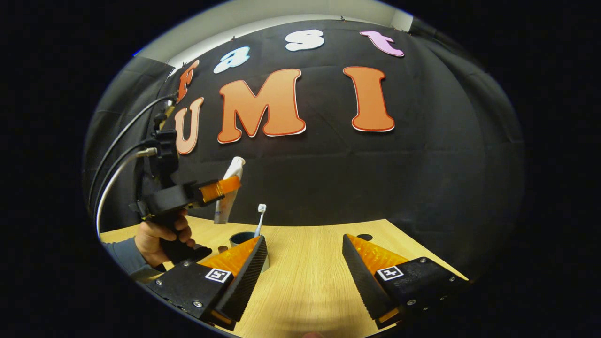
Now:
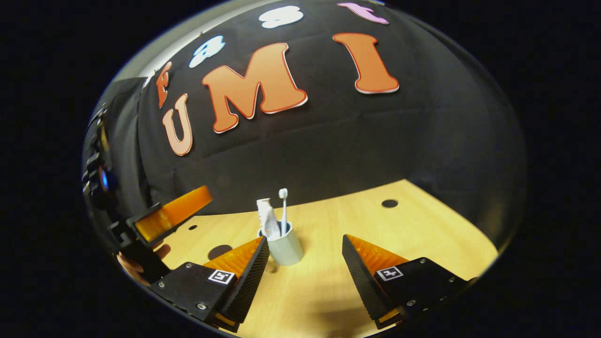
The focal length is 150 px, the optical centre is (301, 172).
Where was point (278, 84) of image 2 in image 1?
[283, 110]
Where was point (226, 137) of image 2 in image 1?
[226, 148]
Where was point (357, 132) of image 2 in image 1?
[345, 166]
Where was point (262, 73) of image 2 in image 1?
[272, 97]
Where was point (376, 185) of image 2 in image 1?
[355, 221]
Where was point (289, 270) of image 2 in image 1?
hidden
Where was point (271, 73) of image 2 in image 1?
[279, 98]
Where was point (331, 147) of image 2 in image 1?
[318, 177]
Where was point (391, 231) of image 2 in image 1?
hidden
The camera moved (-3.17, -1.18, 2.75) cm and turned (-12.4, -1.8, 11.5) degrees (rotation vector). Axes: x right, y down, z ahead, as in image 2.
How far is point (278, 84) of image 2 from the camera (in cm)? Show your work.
In image 1: (283, 110)
Lens distortion: too large to triangulate
Depth by eye ≈ 38.8 cm
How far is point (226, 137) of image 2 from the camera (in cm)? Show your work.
In image 1: (226, 148)
Lens distortion: too large to triangulate
Depth by eye ≈ 49.3 cm
